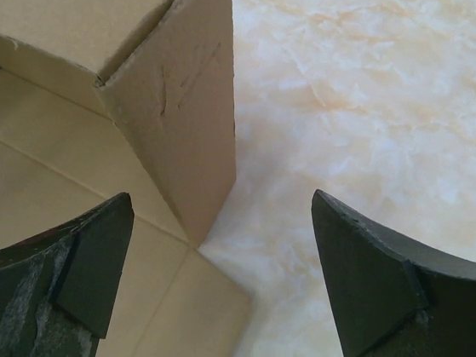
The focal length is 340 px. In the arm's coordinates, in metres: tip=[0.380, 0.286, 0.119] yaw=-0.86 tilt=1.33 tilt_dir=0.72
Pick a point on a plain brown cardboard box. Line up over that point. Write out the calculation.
Plain brown cardboard box: pixel (43, 154)
Where the gripper would land: (232, 245)
Error right in the picture ≈ -0.157 m
Error up in the picture ≈ 0.074 m
Picture right, in the arm's axes = (cos(yaw), sin(yaw)) = (cos(-0.86), sin(-0.86)) = (0.652, -0.758)
Picture up, in the arm's axes = (-sin(yaw), cos(yaw)) = (0.758, 0.652)
Move = error right × picture right + error up × picture up = -0.157 × (0.652, -0.758) + 0.074 × (0.758, 0.652) = (-0.046, 0.167) m
New position = tip + move = (0.380, 0.286) + (-0.046, 0.167) = (0.334, 0.453) m
Distance to move = √((-0.046)² + 0.167²) = 0.173 m
Lined up to begin with (within 0.02 m)? 0.173 ≥ 0.02, so no
